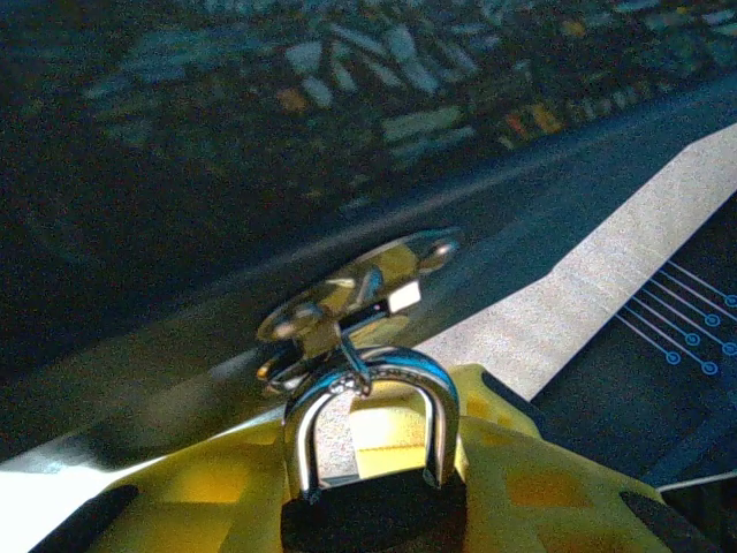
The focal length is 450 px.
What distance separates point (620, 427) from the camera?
About 65.2 centimetres
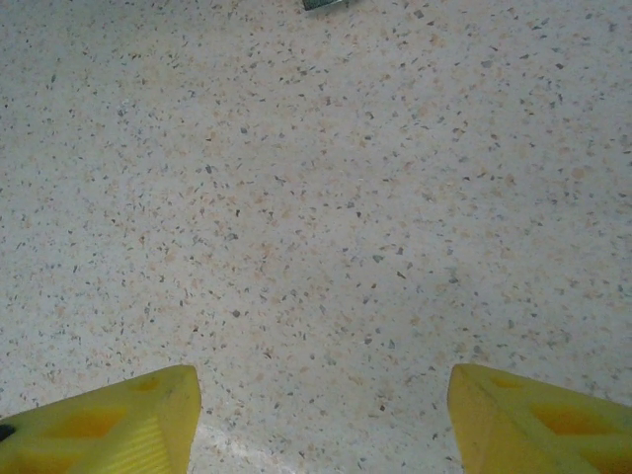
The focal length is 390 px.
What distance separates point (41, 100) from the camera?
About 24.1 centimetres
